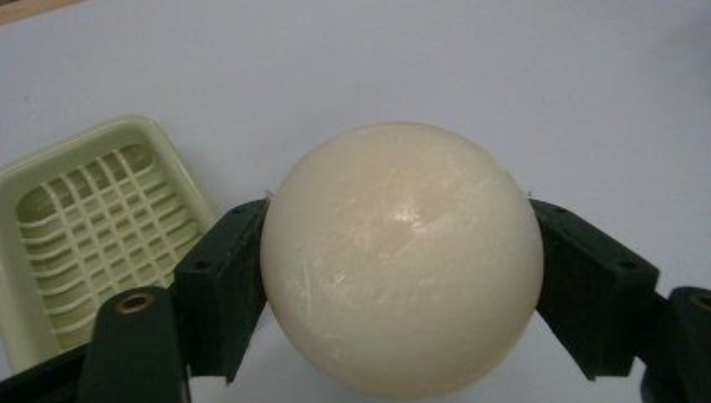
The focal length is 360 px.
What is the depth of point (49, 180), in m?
0.18
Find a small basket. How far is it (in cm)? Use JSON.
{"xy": [108, 209], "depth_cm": 17.6}
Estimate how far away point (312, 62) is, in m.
0.26
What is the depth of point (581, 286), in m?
0.07
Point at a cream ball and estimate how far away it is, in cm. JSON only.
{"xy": [403, 245], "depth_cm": 7.0}
